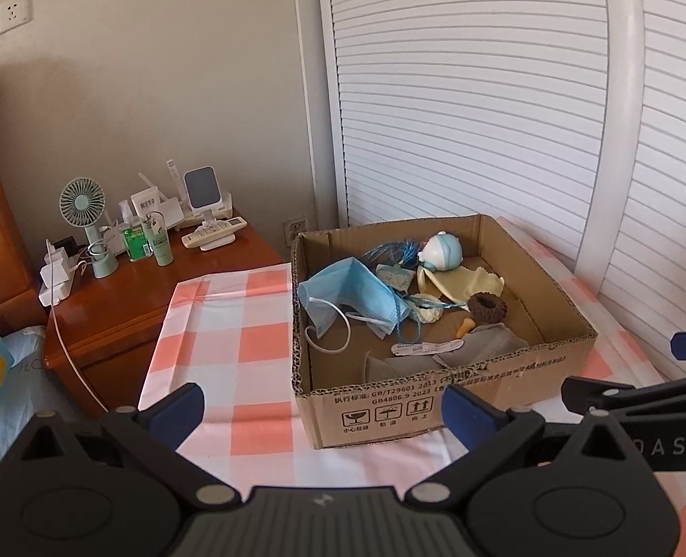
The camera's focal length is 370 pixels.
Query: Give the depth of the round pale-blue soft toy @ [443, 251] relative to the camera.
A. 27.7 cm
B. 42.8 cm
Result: B.
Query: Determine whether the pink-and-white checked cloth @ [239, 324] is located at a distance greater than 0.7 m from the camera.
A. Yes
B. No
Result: B.
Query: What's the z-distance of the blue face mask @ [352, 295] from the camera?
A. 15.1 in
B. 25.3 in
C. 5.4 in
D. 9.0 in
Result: A.
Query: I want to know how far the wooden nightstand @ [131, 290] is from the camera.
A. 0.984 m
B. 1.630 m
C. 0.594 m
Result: C.
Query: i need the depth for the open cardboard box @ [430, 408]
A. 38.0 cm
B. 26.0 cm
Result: B.
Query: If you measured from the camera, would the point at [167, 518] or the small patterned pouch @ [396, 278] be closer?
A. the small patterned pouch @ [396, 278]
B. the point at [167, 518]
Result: B.
